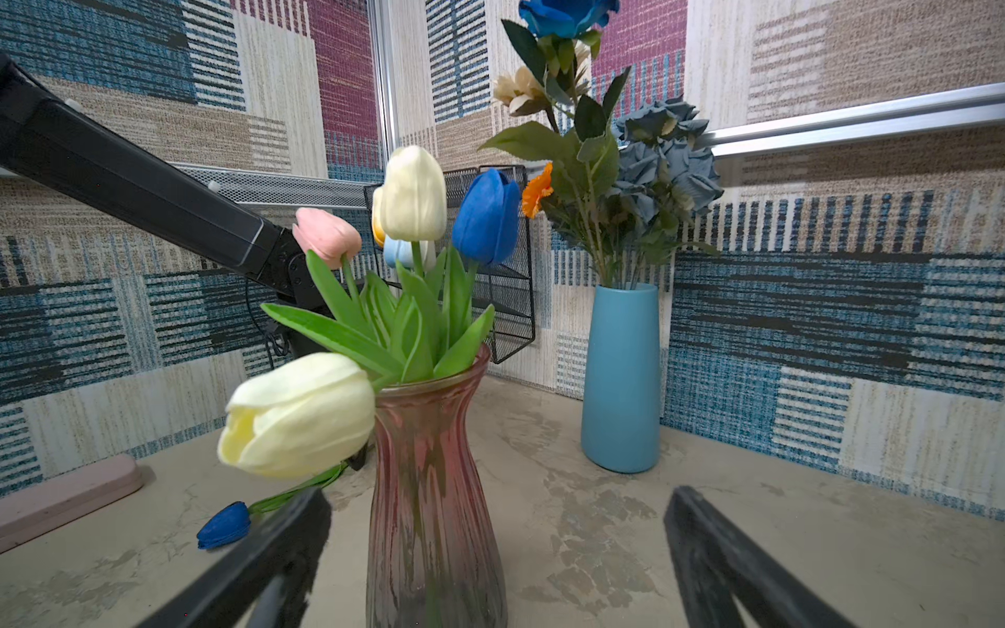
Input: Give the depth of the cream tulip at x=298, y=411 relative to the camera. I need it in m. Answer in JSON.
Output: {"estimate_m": 0.100}
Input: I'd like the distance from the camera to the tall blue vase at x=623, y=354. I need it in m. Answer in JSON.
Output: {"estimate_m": 0.414}
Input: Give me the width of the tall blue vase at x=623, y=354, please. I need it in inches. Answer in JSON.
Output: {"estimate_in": 3.4}
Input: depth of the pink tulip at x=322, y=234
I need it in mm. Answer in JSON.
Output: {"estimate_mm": 224}
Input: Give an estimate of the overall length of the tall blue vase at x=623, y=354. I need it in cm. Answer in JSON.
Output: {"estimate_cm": 21.1}
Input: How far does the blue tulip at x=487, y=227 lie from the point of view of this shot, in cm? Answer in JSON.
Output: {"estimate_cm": 17.1}
